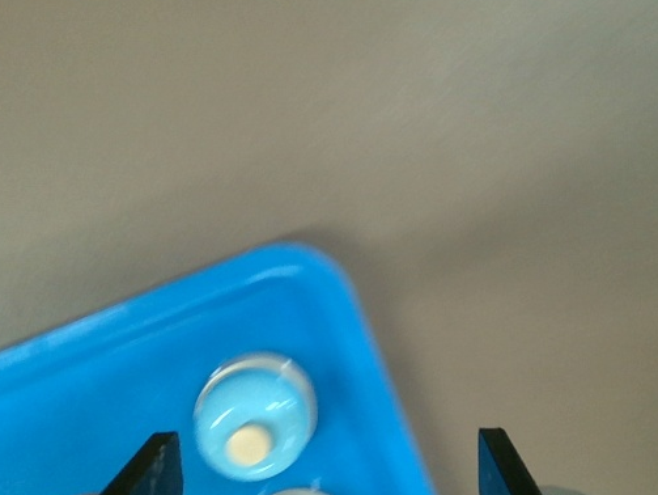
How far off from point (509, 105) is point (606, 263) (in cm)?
10.9

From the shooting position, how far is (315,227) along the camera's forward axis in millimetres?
278

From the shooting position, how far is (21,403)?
0.28 m

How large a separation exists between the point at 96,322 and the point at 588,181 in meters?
0.27

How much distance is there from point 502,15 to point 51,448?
33.9 centimetres

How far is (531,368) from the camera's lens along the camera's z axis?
0.29 metres

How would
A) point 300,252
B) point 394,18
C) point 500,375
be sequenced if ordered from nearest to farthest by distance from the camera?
point 300,252
point 394,18
point 500,375

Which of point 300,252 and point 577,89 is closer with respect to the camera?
point 300,252

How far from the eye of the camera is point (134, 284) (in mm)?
280

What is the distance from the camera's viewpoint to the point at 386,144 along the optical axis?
0.27 metres

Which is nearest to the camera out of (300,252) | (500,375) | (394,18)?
(300,252)

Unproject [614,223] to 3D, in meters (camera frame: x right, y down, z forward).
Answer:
(0.166, -0.014, 0.283)

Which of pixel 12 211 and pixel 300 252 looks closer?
pixel 300 252

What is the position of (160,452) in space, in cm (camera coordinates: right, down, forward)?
(-4.5, 5.5, 13.6)

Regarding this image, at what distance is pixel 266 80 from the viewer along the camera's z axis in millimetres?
269

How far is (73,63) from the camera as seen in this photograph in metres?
0.27

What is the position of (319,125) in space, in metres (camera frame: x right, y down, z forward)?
(-0.005, -0.065, 0.272)

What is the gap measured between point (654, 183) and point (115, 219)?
0.992ft

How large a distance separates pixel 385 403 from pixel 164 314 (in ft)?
0.39

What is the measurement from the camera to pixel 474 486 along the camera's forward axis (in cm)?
30.0

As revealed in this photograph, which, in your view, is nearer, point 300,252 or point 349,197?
point 300,252

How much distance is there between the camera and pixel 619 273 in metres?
0.29

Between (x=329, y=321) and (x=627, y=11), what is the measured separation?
0.773 ft
